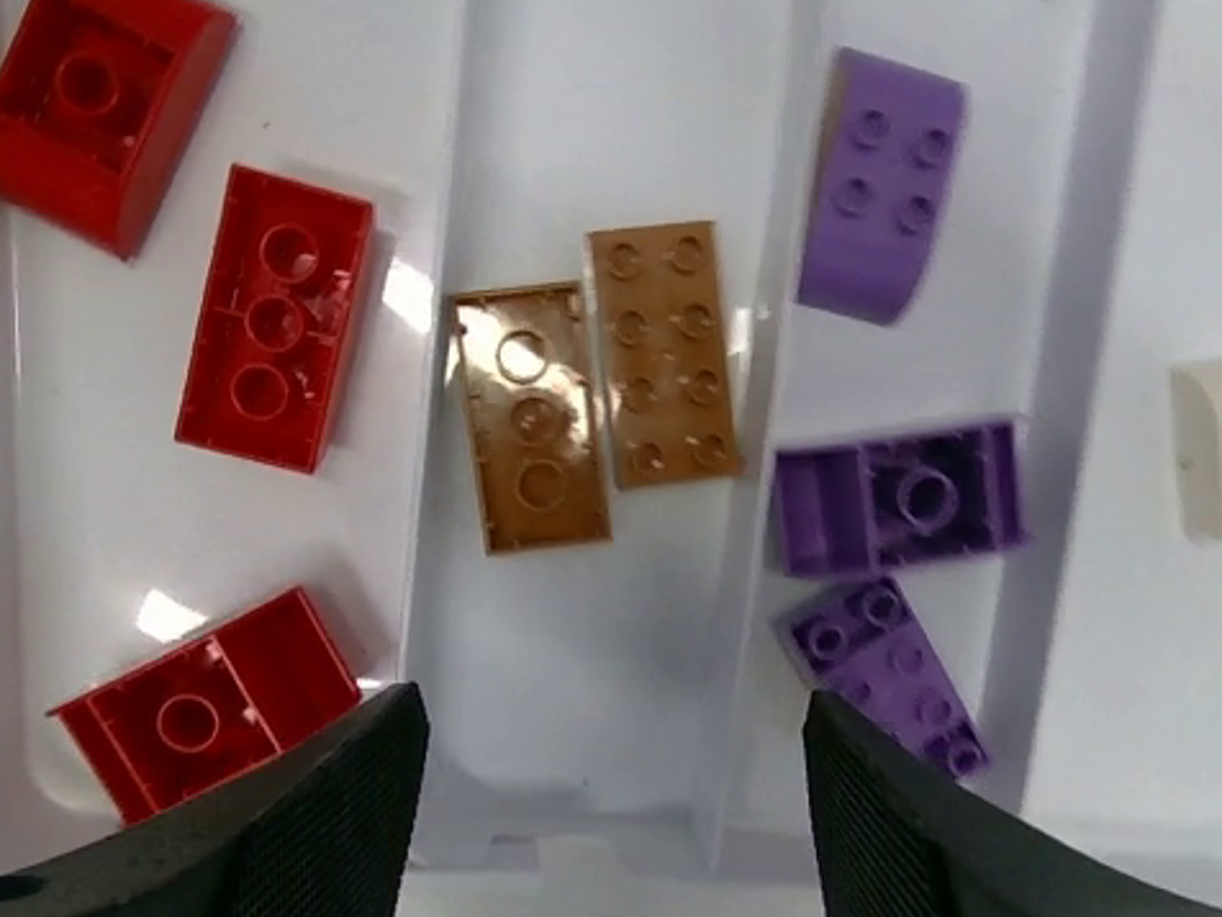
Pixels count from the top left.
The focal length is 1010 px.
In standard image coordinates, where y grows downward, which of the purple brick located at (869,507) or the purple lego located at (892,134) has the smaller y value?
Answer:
the purple lego
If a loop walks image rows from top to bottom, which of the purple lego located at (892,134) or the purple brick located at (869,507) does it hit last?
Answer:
the purple brick
